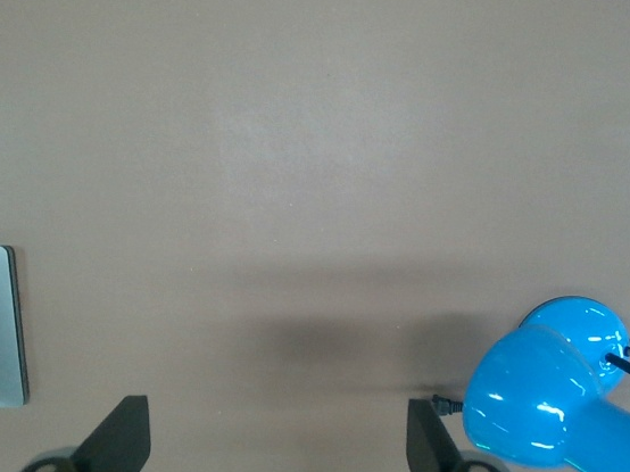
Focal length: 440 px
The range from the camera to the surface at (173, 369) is 559mm.
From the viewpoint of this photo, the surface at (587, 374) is 323mm away.
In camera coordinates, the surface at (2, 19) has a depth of 522mm.
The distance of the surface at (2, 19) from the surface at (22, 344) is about 397mm.
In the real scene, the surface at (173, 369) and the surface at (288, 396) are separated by 152mm, point to point.
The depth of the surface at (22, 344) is 557mm.
